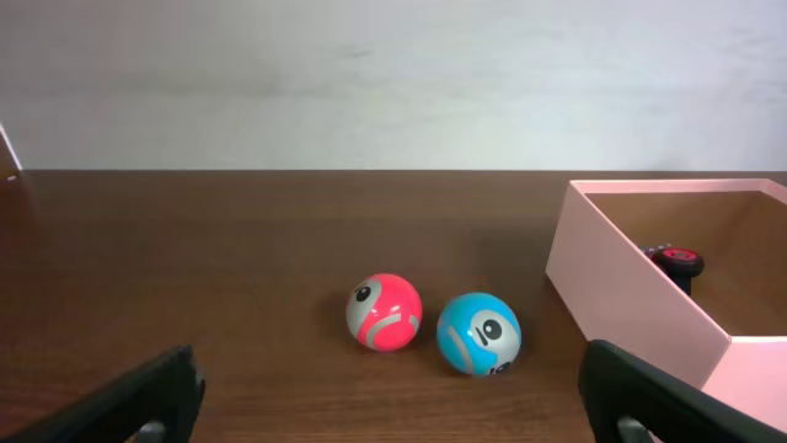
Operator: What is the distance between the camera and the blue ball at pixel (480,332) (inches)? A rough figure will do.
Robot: Approximately 11 inches
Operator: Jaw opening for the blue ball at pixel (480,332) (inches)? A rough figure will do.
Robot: Approximately 2 inches
